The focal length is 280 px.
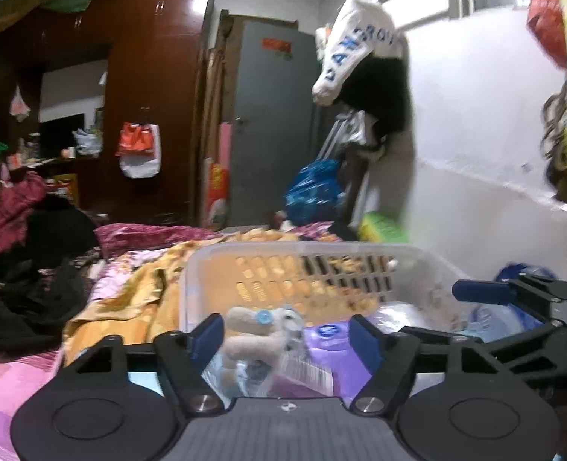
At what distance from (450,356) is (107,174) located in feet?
8.19

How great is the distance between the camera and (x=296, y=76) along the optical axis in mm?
2356

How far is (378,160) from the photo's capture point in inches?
54.62

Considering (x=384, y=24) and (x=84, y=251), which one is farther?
(x=384, y=24)

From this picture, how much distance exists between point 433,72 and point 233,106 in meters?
1.79

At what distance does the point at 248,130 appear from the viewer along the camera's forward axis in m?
2.43

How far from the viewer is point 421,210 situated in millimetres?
1094

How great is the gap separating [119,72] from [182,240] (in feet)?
5.64

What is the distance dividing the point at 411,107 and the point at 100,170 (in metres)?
2.27

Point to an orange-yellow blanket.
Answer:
(136,290)

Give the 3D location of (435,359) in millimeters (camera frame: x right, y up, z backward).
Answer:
(51, -42, -76)

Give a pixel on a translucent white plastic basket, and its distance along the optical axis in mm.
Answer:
(305, 249), 284 mm

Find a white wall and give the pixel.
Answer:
(474,215)

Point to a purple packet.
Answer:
[331,347]

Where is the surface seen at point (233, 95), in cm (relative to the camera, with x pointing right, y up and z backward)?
(-44.0, 120.9, -228.3)

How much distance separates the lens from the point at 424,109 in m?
1.05

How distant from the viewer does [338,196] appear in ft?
5.17

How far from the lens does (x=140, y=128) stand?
190.1cm

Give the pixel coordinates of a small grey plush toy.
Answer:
[263, 328]

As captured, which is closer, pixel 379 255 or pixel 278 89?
pixel 379 255

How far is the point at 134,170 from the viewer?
198.0cm
